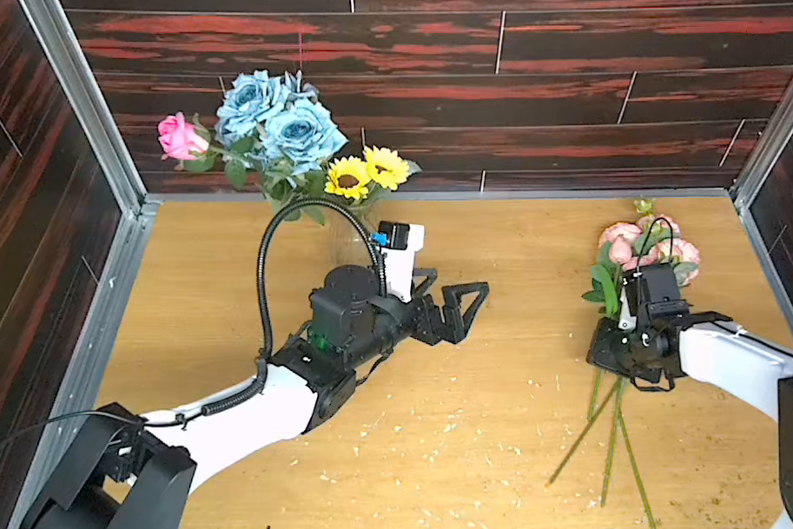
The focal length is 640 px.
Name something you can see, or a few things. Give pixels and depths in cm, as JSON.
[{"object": "magenta rose", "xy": [180, 139], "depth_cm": 74.4}, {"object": "yellow sunflower small", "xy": [387, 167], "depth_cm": 96.2}]
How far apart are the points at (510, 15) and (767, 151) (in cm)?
56.4
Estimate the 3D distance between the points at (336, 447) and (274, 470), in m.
0.09
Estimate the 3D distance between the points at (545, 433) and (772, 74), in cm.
70.0
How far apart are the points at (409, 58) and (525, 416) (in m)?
0.58
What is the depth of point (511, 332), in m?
1.04
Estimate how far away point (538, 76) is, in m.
1.03
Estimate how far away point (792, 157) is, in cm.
110.7
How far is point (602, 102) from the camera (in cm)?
108.2
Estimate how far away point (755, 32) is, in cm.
98.7
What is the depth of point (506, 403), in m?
0.95
